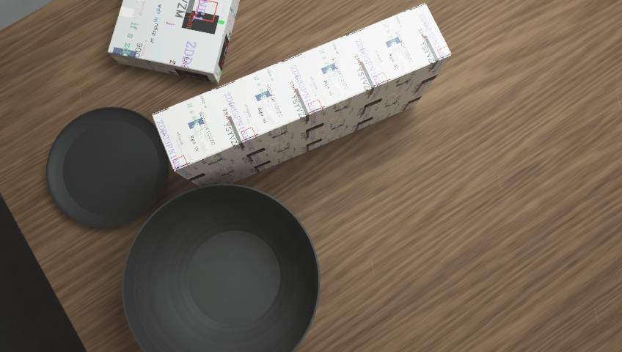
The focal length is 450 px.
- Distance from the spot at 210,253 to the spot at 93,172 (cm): 15.4
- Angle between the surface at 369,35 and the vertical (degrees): 90
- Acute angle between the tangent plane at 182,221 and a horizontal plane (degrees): 56
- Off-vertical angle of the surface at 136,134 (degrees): 90
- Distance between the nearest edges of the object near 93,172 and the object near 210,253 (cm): 4.1
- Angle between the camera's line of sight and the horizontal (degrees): 81
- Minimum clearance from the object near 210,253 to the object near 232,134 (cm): 0.5
